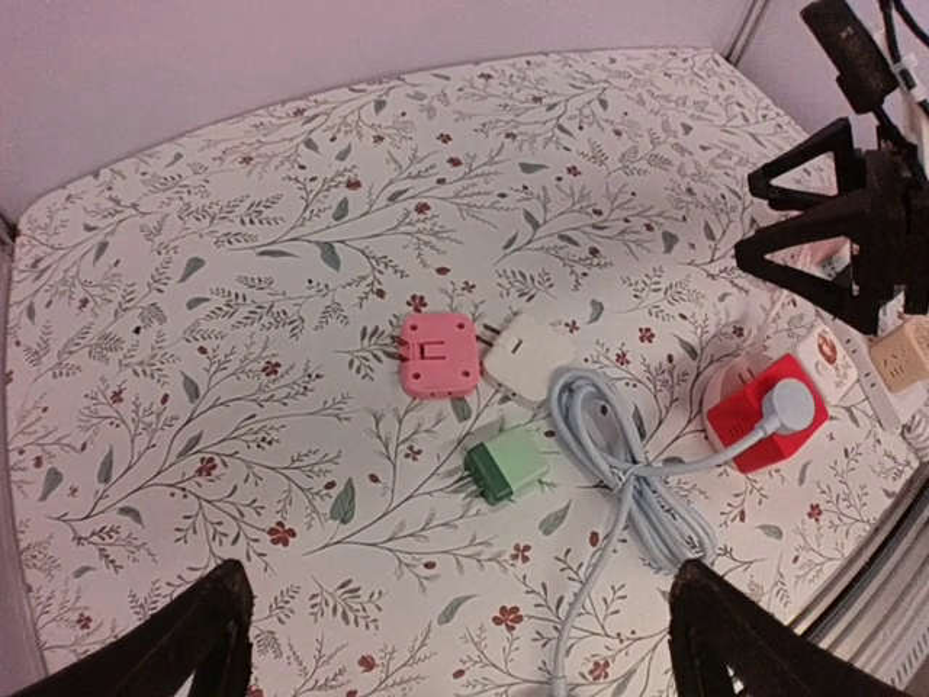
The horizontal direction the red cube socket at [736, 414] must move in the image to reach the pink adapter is left.
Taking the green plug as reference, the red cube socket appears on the right side in the photo.
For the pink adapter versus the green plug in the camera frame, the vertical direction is up.
